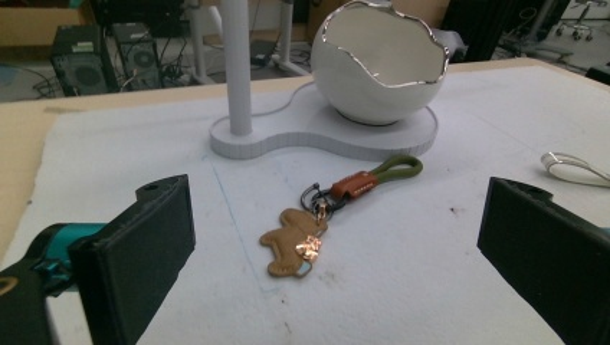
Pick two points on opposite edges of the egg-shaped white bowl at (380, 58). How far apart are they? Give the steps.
True span ≈ 12.3 cm
Edge pixels: (318, 33), (433, 96)
Span in the image = √((433 − 318)² + (96 − 33)²) = 131 px
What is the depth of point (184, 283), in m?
0.18
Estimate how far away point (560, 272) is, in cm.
6.9
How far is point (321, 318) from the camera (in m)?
0.18
